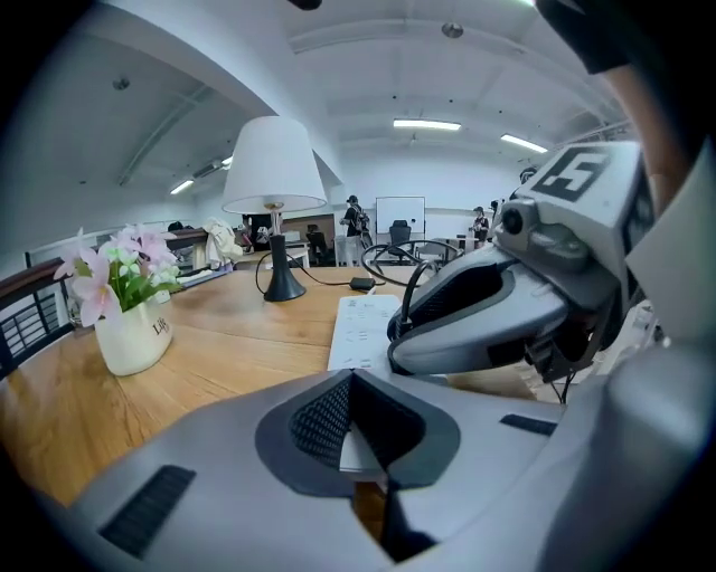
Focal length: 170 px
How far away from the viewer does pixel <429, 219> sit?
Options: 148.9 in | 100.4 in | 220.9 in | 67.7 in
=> 148.9 in
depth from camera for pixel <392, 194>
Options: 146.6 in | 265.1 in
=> 146.6 in
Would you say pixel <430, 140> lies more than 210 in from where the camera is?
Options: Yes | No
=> No
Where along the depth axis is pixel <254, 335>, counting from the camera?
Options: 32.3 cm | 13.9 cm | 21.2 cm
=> 21.2 cm
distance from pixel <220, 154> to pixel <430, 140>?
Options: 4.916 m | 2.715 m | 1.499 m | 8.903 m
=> 4.916 m
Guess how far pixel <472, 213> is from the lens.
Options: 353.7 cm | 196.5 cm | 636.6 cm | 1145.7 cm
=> 353.7 cm
